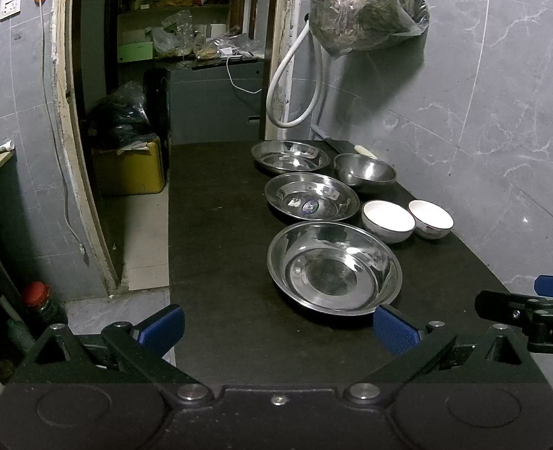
Nearer to camera: pixel [517, 205], or pixel [134, 355]? pixel [134, 355]
Who's closer to the camera, pixel [62, 301] or pixel [337, 112]? pixel [337, 112]
Can you tell if pixel [119, 155] is more than 1000 millimeters away from the camera? True or false? true
Tell me the distance between the camera and pixel [475, 86]. Measure in mm. 369 millimeters
Estimate depth: pixel [329, 2]. Measure in mm. 475 millimeters
Length of the straight line joining pixel [337, 112] and pixel [62, 301], in mm? 1404 millimeters
